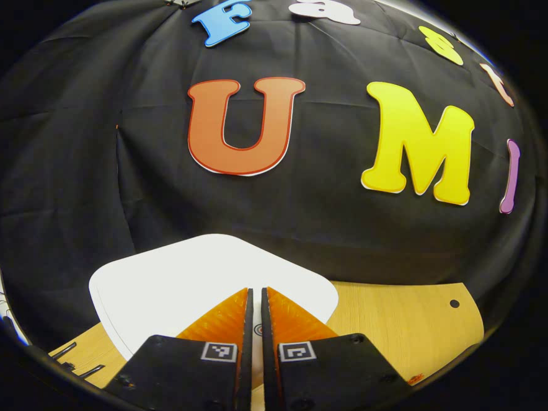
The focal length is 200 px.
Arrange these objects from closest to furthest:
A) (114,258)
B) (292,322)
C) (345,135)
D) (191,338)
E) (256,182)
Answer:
(191,338) → (292,322) → (345,135) → (256,182) → (114,258)

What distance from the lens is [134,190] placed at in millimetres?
556

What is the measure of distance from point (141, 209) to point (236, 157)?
0.41 metres

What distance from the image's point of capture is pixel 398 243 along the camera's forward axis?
1.414 ft

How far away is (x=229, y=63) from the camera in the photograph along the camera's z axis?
16.36 inches

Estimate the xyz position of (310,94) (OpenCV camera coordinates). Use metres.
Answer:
(0.088, -0.291, 0.388)

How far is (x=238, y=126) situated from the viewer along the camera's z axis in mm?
441

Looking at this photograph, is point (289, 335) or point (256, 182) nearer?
point (289, 335)

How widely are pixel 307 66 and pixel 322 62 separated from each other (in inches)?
1.72

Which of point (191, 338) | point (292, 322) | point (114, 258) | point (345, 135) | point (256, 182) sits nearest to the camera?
point (191, 338)

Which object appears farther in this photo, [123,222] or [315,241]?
[123,222]

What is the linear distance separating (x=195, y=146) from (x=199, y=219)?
225 millimetres

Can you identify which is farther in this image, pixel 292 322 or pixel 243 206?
pixel 243 206

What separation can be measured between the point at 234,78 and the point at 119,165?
1.643 ft

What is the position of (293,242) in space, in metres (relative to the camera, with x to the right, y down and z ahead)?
(0.049, 0.104, 0.481)

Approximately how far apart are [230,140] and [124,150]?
411 mm

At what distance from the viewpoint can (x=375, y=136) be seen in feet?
1.23

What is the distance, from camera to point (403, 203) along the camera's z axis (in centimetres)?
39.7

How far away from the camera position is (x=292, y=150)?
0.42 metres

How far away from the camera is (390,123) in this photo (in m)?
0.35

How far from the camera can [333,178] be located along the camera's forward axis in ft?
1.37

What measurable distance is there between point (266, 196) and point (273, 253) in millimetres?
174

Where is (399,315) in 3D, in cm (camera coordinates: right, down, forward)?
(36.0, 34.4, 39.0)
